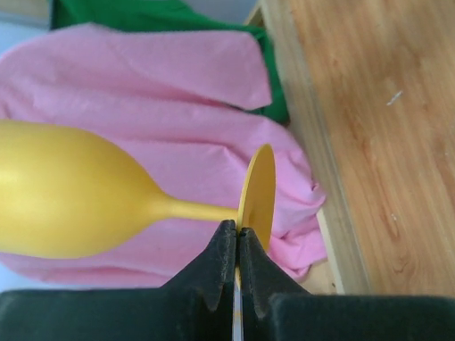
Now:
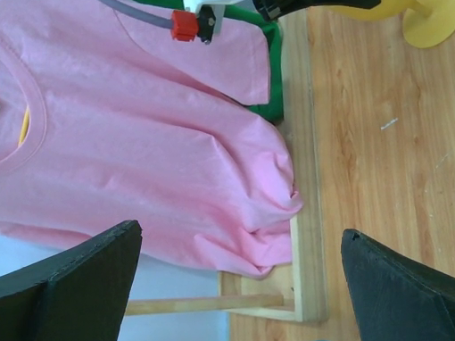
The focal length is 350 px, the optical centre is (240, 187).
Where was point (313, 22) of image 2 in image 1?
[300, 22]
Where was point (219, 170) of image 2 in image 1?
[237, 180]
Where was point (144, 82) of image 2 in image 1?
[149, 106]
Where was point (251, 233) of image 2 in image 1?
[281, 238]
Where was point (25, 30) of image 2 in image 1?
[34, 79]
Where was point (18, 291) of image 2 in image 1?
on the gripper
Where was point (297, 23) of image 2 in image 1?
[285, 26]
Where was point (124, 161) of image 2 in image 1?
hidden
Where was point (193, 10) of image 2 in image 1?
moved
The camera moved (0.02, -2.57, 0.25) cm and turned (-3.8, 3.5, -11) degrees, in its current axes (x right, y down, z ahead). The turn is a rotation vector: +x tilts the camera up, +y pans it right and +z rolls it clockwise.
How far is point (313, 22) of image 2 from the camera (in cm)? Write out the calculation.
Same point in image 1: (300, 22)
Lens distortion: small
Without the rotation = (300, 22) rotated by (3.8, -3.5, 11) degrees = (313, 8)
Shift in y = 8 - 22 = -14 px
Pixels from centre = 8 - 187 = -179 px
Depth = (focal length * move down - pixels from centre * move ahead) / shift = (350 * (-2.57) - (-179) * 0.25) / (-14) = (-899.5 - (-44.75)) / (-14) = -854.75 / (-14) = 61.1 cm
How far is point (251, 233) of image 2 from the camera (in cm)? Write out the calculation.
Same point in image 1: (281, 238)
Lens distortion: small
Without the rotation = (281, 238) rotated by (3.8, -3.5, 11) degrees = (251, 219)
Shift in y = 219 - 233 = -14 px
Pixels from centre = 219 - 187 = 32 px
Depth = (focal length * move down - pixels from centre * move ahead) / shift = (350 * (-2.57) - 32 * 0.25) / (-14) = (-899.5 - 8) / (-14) = -907.5 / (-14) = 64.8 cm
